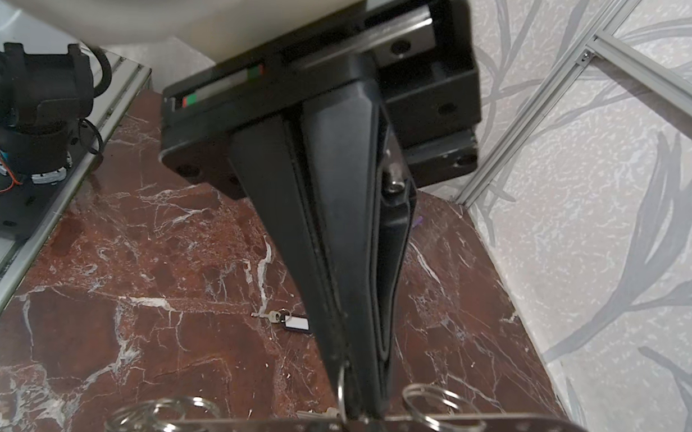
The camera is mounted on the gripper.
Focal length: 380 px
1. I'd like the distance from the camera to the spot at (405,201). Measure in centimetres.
13.5 centimetres
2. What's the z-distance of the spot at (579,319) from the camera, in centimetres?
63.3 centimetres
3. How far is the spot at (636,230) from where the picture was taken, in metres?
0.592 metres
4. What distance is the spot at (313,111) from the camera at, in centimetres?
10.2 centimetres
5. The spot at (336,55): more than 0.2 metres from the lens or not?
no
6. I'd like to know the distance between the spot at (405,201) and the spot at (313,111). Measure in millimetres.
49 millimetres
